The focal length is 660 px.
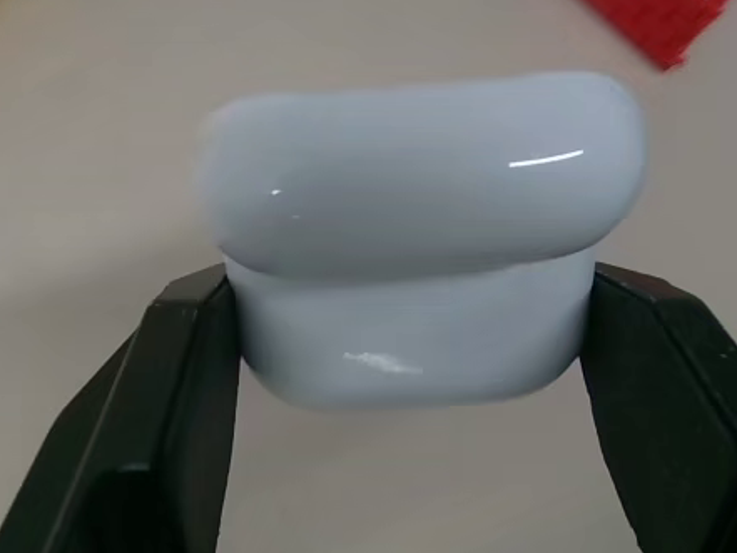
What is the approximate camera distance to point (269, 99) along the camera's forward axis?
75 mm

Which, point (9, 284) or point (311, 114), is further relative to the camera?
point (9, 284)

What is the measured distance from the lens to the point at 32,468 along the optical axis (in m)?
0.063

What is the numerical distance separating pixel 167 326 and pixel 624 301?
0.186 ft

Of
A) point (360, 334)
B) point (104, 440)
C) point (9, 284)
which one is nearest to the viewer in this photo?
point (104, 440)

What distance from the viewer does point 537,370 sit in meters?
0.090

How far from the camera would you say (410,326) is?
87 mm

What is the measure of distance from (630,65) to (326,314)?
194 mm

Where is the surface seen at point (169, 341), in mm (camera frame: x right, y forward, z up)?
(-23, 75, -7)

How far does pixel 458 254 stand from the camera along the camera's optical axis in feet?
0.253

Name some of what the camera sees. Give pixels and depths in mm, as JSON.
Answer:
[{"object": "case", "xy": [416, 231], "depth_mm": 74}]

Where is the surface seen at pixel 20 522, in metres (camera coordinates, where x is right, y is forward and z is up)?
(-0.032, 0.060, -0.023)

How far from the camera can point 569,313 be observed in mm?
88

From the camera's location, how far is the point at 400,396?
91mm

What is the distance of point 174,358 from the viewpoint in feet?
0.238

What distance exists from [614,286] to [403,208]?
0.033 metres

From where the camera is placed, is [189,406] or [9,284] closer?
[189,406]
